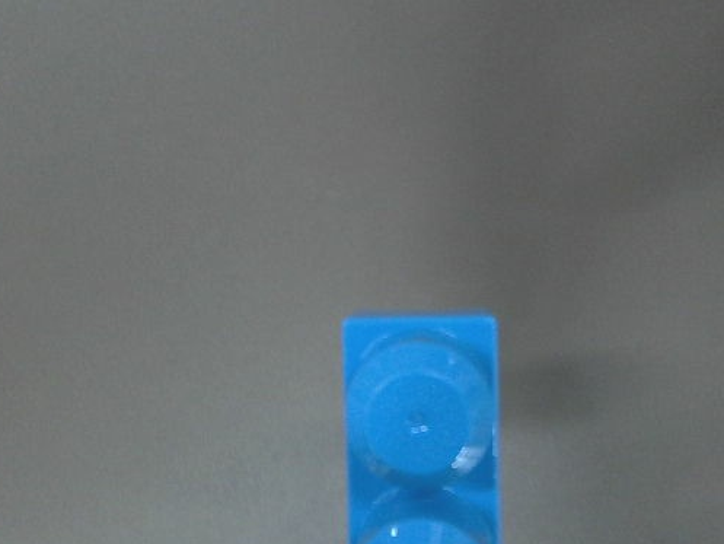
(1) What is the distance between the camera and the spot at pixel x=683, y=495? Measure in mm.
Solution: 215 millimeters
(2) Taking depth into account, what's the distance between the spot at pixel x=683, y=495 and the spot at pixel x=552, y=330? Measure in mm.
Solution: 69 millimeters
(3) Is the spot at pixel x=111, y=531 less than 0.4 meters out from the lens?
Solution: yes
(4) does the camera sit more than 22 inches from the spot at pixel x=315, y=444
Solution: no
